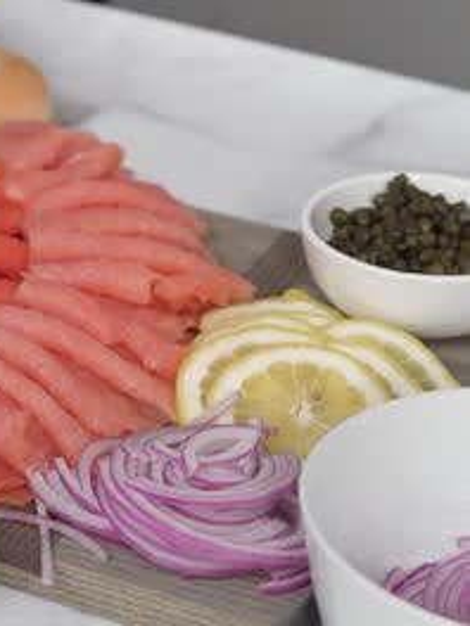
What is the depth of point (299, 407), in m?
1.123
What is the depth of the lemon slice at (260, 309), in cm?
119.2
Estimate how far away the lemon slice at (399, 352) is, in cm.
115.6
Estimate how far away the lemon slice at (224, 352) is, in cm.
114.1
